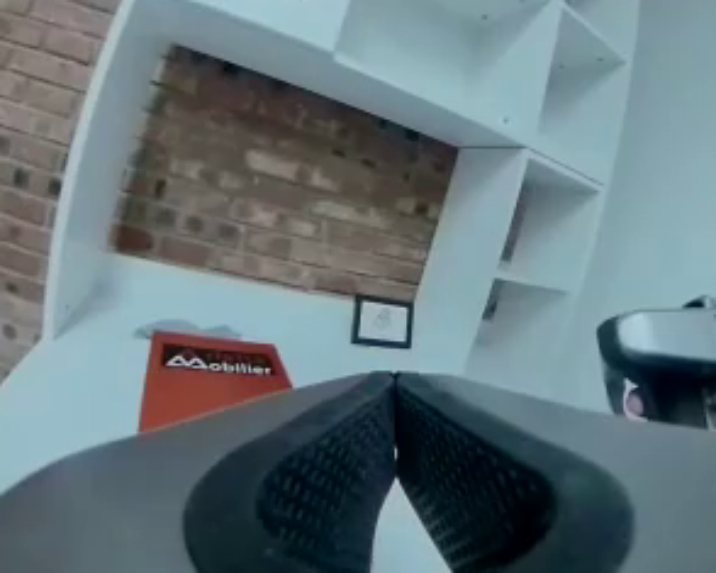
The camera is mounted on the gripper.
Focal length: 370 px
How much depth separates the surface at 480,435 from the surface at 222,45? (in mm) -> 437
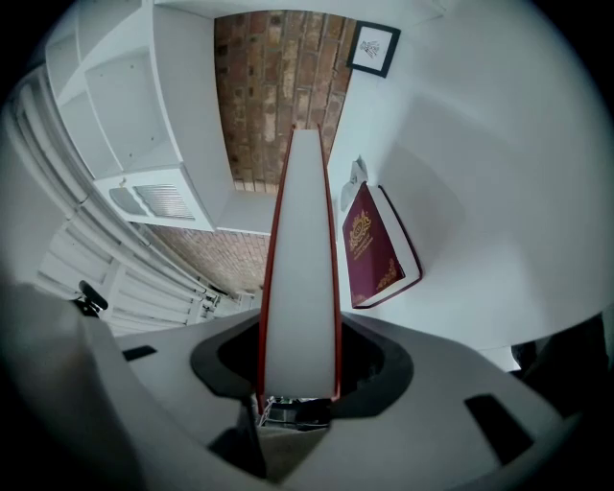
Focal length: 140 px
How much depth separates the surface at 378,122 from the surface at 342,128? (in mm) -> 114
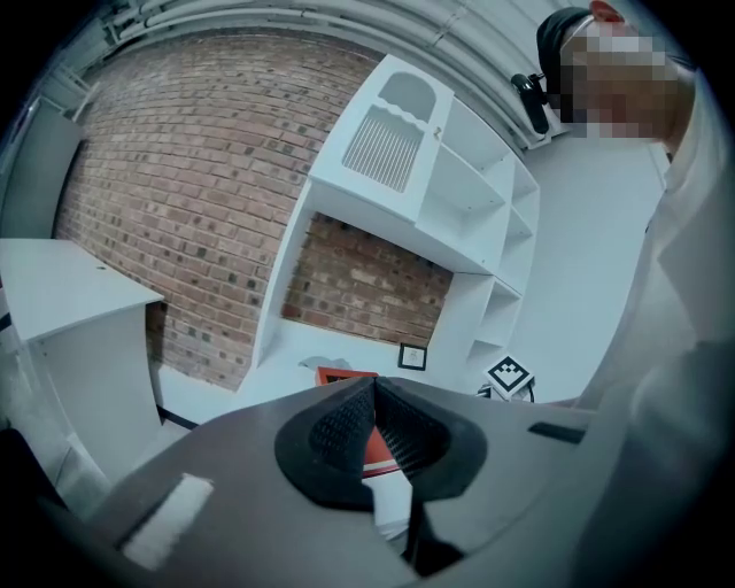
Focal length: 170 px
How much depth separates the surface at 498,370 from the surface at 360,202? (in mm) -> 195
